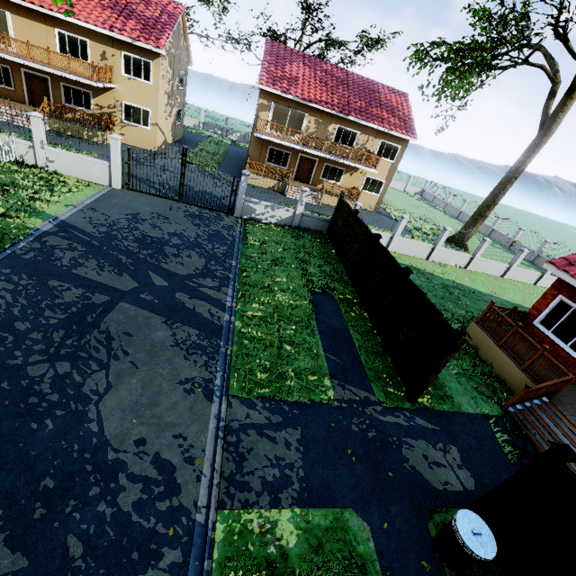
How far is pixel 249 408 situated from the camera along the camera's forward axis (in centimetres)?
666

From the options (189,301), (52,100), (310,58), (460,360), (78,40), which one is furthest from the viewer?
(310,58)

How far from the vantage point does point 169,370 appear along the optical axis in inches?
273

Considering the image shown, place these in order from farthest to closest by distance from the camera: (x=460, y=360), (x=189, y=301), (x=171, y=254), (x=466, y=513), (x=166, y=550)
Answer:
(x=171, y=254) > (x=460, y=360) > (x=189, y=301) > (x=466, y=513) > (x=166, y=550)

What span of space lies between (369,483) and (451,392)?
4.46 metres

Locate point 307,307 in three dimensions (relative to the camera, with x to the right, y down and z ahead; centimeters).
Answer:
(71, 71, 1057)

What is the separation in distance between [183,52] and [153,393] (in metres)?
30.8

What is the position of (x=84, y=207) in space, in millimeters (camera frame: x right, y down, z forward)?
(-8759, -3461, 12375)

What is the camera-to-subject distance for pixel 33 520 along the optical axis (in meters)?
4.20

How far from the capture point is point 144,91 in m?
21.1

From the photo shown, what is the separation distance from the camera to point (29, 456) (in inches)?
189

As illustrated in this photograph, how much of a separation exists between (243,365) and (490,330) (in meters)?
9.43

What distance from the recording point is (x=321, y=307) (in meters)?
11.0

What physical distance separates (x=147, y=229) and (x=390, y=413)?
37.4 ft

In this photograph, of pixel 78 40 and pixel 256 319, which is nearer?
pixel 256 319

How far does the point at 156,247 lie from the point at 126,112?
17.2 m

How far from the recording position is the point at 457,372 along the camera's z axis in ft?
31.9

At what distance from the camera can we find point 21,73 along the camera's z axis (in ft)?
65.4

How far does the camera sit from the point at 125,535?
14.3 ft

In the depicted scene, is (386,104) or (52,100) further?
(386,104)

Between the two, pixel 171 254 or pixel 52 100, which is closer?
pixel 171 254

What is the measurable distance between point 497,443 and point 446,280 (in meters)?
11.1

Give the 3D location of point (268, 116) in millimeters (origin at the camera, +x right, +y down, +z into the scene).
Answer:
(-1525, -13515, 22703)
